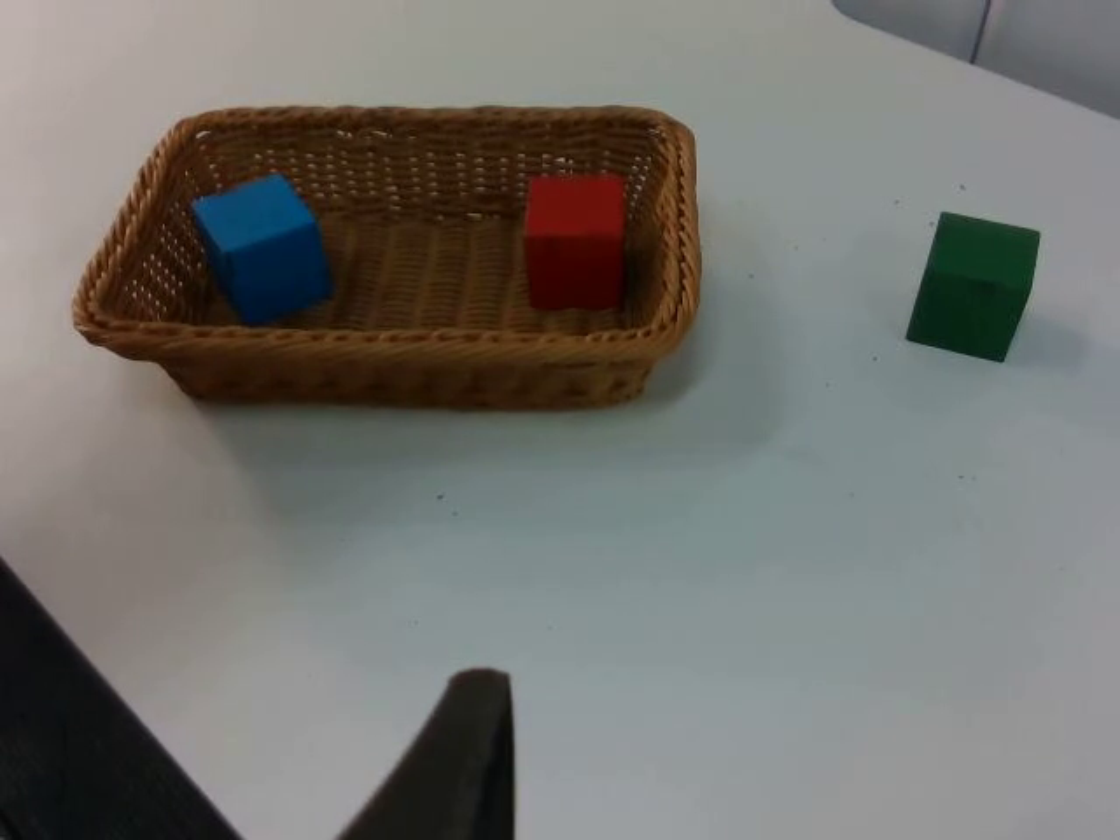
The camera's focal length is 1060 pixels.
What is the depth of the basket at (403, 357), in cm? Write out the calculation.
True size ≈ 29.5 cm
Edge pixels: (91, 259), (700, 259)
Apparent size = 700 − 91 = 609 px
Distance = focal length × true size ÷ apparent size = 1060 × 29.5 ÷ 609 = 51.3 cm
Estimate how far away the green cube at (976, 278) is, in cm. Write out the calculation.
True size ≈ 6.8 cm
Edge pixels: (958, 351), (991, 221)
Apparent size = √((991 − 958)² + (351 − 221)²) = 134 px
Distance = focal length × true size ÷ apparent size = 1060 × 6.8 ÷ 134 = 53.8 cm
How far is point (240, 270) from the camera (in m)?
0.538
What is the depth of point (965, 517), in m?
0.488
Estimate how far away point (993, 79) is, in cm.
73.2
